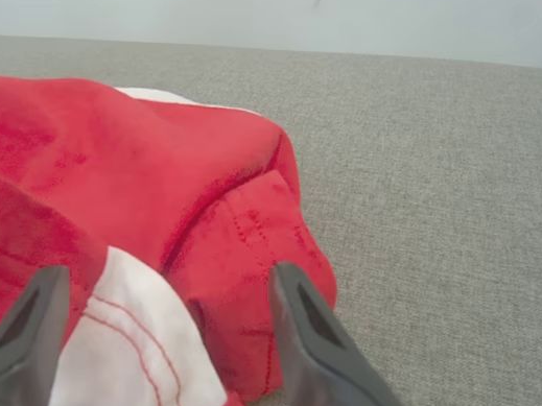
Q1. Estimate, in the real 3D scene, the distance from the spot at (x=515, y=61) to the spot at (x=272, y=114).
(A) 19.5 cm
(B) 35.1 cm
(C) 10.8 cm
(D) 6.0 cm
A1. B

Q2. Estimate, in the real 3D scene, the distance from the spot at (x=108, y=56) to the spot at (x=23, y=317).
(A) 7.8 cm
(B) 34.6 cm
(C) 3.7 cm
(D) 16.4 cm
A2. B

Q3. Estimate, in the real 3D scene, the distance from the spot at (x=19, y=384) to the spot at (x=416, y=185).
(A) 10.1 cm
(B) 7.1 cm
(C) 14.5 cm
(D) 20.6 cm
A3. D

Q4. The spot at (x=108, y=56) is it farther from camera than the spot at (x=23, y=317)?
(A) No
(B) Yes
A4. B

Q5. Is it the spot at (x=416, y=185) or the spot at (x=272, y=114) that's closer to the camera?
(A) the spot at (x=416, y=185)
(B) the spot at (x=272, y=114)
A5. A

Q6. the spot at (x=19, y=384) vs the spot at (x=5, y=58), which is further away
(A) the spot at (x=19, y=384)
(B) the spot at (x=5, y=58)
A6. B

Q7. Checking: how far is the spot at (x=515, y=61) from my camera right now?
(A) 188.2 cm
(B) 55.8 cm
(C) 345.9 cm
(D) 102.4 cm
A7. B

